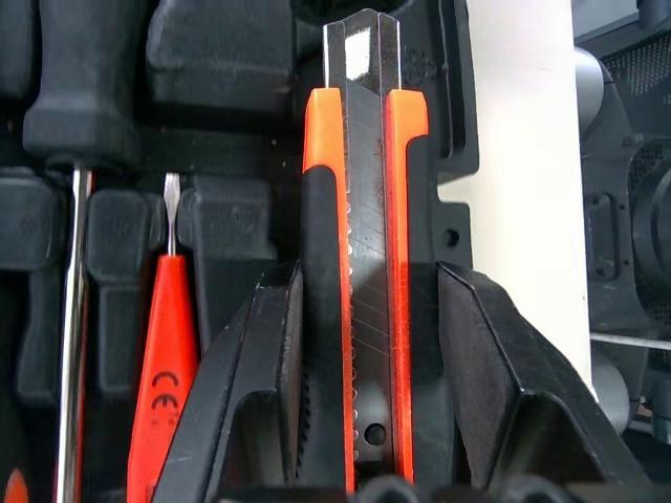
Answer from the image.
**Question:** What's the camera depth reading for the point at 175,80 (inches)? Round it.
**Answer:** The picture puts the point at 175,80 at a depth of 4 in.

**Question:** Work out how far the point at 208,337 is from the point at 662,231. Report lengths in inches. Round it.
**Answer:** Going straight from the point at 208,337 to the point at 662,231 covers 11 in.

**Question:** Quick one: the point at 395,18 nearer the lens than the point at 662,231? Reply YES or NO.
**Answer:** YES

**Question:** Can you tell me whether the point at 436,49 or the point at 336,376 is closer to the camera?
**Answer:** Of the two, the point at 436,49 and the point at 336,376, the one nearest the camera is the point at 336,376.

